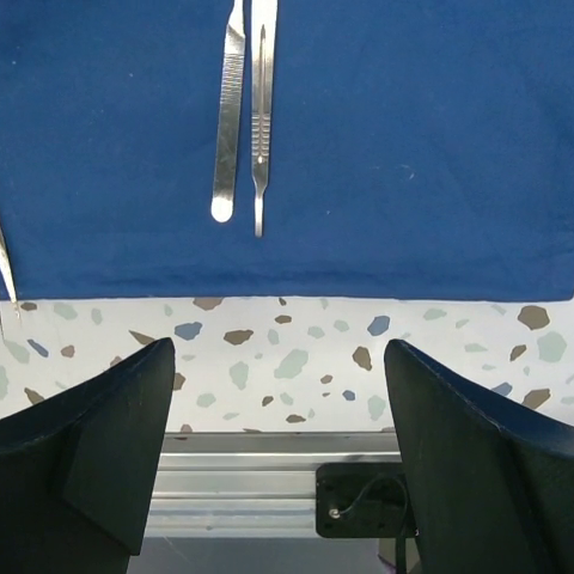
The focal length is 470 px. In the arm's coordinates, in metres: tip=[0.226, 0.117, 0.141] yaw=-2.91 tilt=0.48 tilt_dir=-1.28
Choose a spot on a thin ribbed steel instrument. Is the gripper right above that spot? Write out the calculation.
Thin ribbed steel instrument: at (230, 108)
Spot straight below the gripper: (288, 243)
Offset right in the picture ≈ -0.030 m
Offset up in the picture ≈ 0.071 m
Picture right, in the arm's axes = (cos(yaw), sin(yaw)) = (cos(-2.91), sin(-2.91)) = (-0.973, -0.230)
Picture up, in the arm's axes = (-sin(yaw), cos(yaw)) = (0.230, -0.973)
Move = offset right · picture right + offset up · picture up = -0.030 · (-0.973, -0.230) + 0.071 · (0.230, -0.973) = (0.046, -0.062) m
Target = tip + move = (0.226, 0.117) + (0.046, -0.062) = (0.272, 0.055) m
Distance to move = √(0.046² + (-0.062)²) = 0.077 m
Lined up (within 0.02 m)? 0.077 ≥ 0.02, so no
